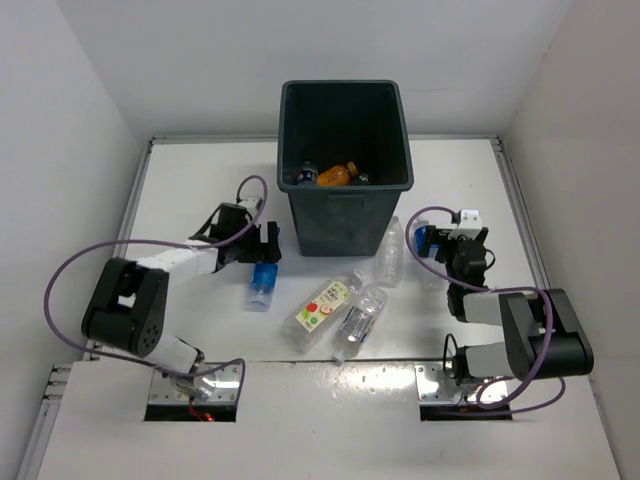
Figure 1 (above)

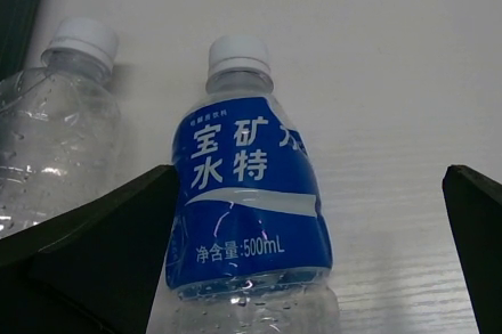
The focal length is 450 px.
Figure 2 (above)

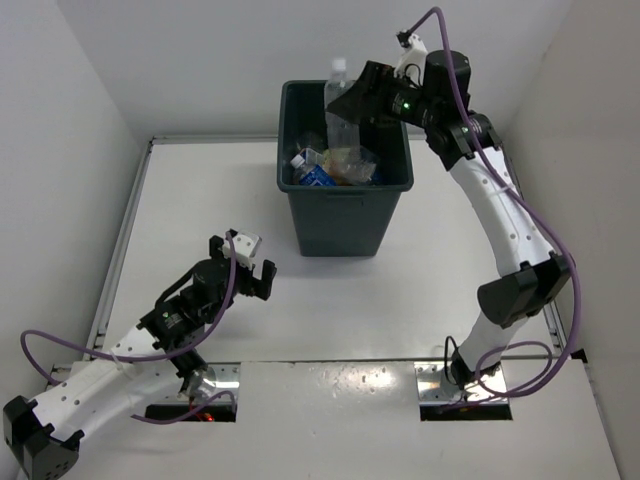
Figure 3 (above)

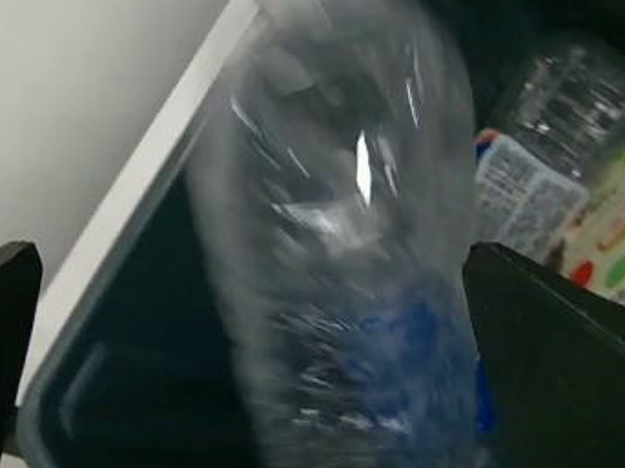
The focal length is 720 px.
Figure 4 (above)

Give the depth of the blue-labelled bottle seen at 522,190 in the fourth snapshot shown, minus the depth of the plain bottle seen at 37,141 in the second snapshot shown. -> 0.150 m.
